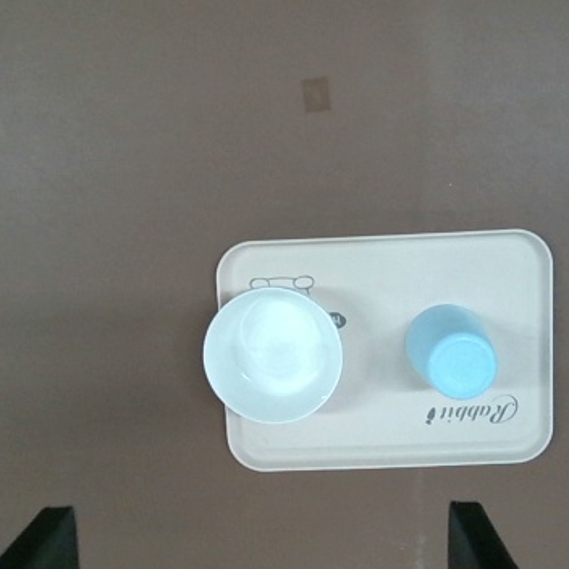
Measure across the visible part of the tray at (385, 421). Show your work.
Physical size ≈ 21.9 cm
Edges: (383, 236), (392, 466)
Size in the image = sqrt((392 - 383)^2 + (466 - 236)^2) = 230 px
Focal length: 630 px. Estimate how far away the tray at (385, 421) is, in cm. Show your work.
Distance from the camera = focal length * physical size / size in the image = 630 * 21.9 / 230 = 60.0 cm
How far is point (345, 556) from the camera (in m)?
0.614
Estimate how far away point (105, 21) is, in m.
0.563
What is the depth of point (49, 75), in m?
0.571
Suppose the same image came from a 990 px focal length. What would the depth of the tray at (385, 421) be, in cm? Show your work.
Distance from the camera = focal length * physical size / size in the image = 990 * 21.9 / 230 = 94.3 cm
